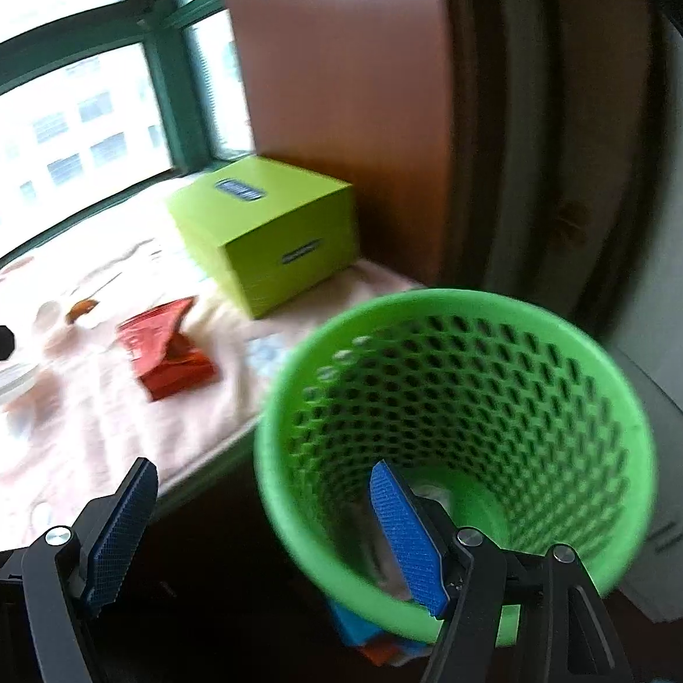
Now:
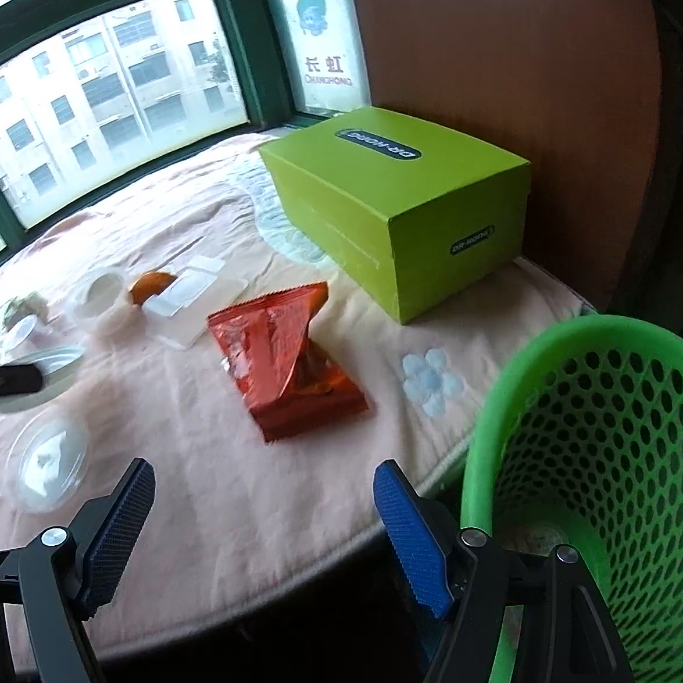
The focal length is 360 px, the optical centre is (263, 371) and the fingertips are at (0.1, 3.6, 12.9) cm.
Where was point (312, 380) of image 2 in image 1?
[178, 356]
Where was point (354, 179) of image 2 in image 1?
[213, 220]
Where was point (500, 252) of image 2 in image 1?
[335, 258]
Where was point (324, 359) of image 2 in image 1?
[188, 344]
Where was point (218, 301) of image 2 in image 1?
[129, 317]
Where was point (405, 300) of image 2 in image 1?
[254, 301]
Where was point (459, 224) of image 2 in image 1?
[286, 241]
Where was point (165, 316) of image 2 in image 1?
[89, 329]
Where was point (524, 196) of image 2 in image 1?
[347, 214]
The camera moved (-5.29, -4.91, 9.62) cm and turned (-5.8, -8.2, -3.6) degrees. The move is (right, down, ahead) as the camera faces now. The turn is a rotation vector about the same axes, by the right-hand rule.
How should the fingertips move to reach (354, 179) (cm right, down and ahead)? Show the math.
In image 1: (213, 220)
Lens distortion: too large to triangulate
Estimated depth ≈ 20.3 cm
Right of the camera ≈ 5.9 cm
Down from the camera ≈ -12.4 cm
From the fingertips = (right, down, depth) − fingertips = (5.9, -12.4, 20.3) − (0.1, 3.6, 12.9) = (5.8, -16.0, 7.4) cm
Between the fingers? no
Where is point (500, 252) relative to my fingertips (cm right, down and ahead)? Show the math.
In image 1: (335, 258)
Lens distortion: too large to triangulate
Estimated depth ≈ 21.8 cm
Right of the camera ≈ 17.9 cm
Down from the camera ≈ -9.0 cm
From the fingertips = (right, down, depth) − fingertips = (17.9, -9.0, 21.8) − (0.1, 3.6, 12.9) = (17.8, -12.6, 8.9) cm
Between the fingers? no
